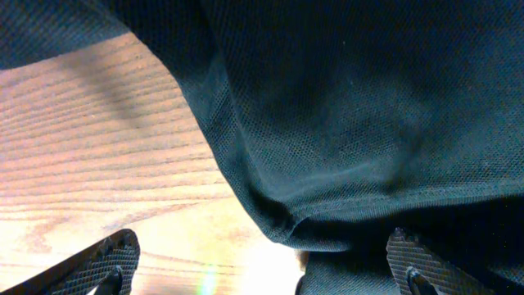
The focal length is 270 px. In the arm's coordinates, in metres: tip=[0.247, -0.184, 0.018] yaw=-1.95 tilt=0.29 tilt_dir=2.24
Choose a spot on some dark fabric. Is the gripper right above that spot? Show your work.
Dark fabric: pixel (354, 97)
Spot straight below the gripper: (270, 191)
Error right in the image ≈ 0.025 m
Error up in the image ≈ 0.045 m
Image right, in the arm's axes = (cos(yaw), sin(yaw)) = (cos(-1.95), sin(-1.95)) = (-0.370, -0.929)
Image up, in the arm's axes = (-sin(yaw), cos(yaw)) = (0.929, -0.370)
Move = error right · image right + error up · image up = 0.025 · (-0.370, -0.929) + 0.045 · (0.929, -0.370) = (0.033, -0.040) m
Target = tip + move = (0.247, -0.184) + (0.033, -0.040) = (0.280, -0.224) m
Distance to move = √(0.033² + (-0.040)²) = 0.052 m
Lined up (within 0.02 m)? 0.052 ≥ 0.02, so no
